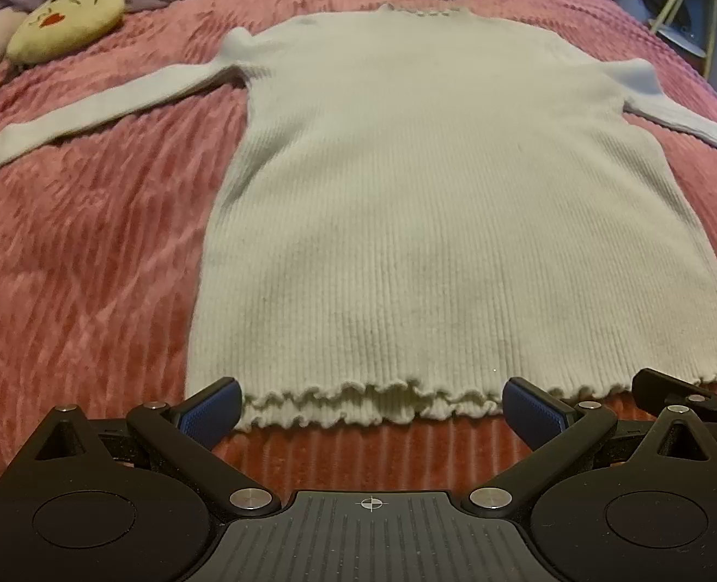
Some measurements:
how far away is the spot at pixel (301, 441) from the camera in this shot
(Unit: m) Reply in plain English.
The spot at pixel (301, 441) sits 0.195 meters from the camera.
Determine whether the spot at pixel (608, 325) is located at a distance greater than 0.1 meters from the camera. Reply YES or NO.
YES
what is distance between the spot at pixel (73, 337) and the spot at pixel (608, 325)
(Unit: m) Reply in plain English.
The spot at pixel (73, 337) and the spot at pixel (608, 325) are 0.347 meters apart.
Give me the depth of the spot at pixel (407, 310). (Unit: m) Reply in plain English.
The spot at pixel (407, 310) is at a depth of 0.220 meters.
